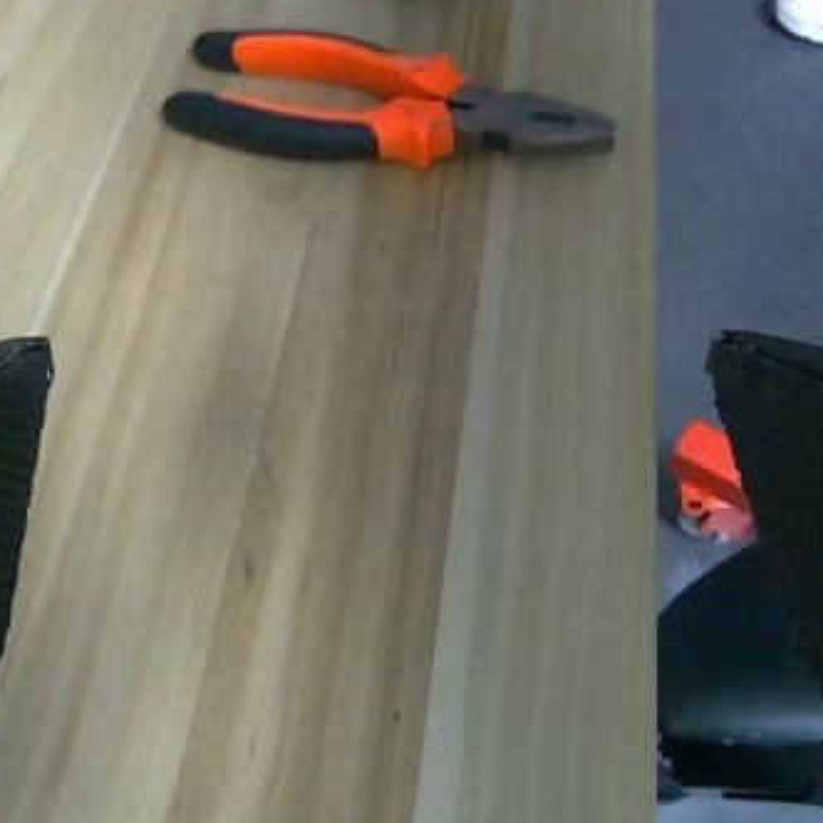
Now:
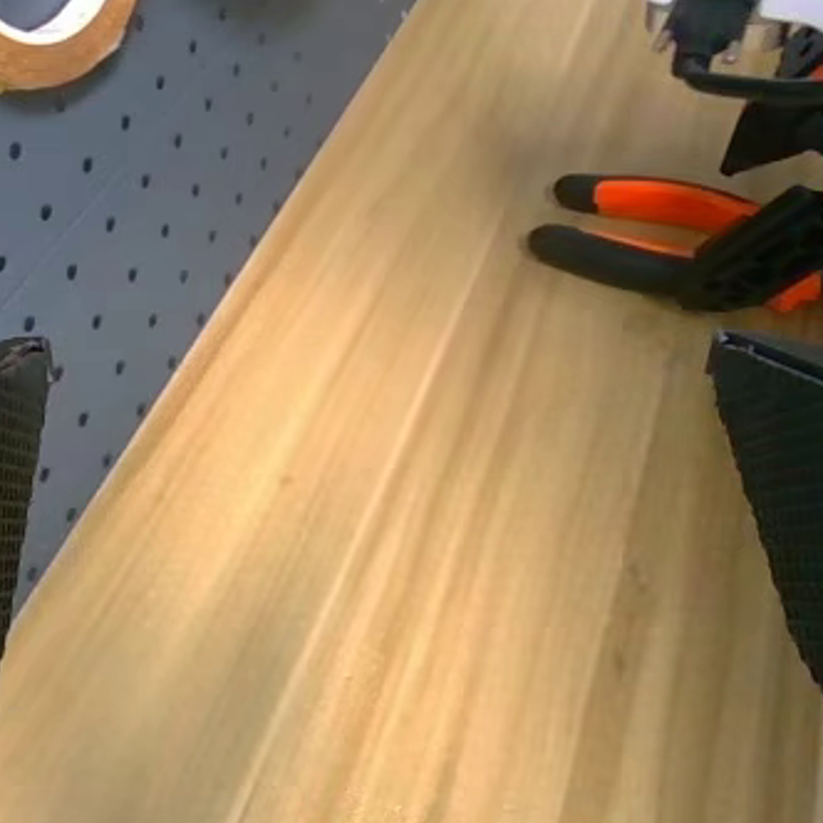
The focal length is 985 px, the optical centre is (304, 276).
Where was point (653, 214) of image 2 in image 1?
[295, 71]
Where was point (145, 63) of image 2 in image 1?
out of view
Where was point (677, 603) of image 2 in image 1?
[309, 496]
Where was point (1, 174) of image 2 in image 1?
out of view
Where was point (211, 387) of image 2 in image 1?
out of view
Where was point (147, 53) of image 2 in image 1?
out of view
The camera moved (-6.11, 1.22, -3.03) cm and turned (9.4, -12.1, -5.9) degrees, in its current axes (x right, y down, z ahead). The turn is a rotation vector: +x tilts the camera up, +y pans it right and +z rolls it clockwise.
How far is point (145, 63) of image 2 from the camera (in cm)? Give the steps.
In image 1: out of view, so can't triangulate
Estimated depth: about 34.8 cm
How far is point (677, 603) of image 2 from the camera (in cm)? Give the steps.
In image 1: (309, 496)
Lens distortion: small
With the camera's turn undone = (309, 496) rotated by (-9.4, 12.1, 5.9) degrees = (493, 692)
Shift in x = 493 - 677 = -184 px
Pixels from centre = 493 - 304 = 189 px
Depth = (focal length * move right - pixels from centre * move ahead) / shift = (985 * (-6.11) - 189 * (-3.03)) / (-184) = (-6018.35 - (-572.67)) / (-184) = -5445.68 / (-184) = 29.6 cm
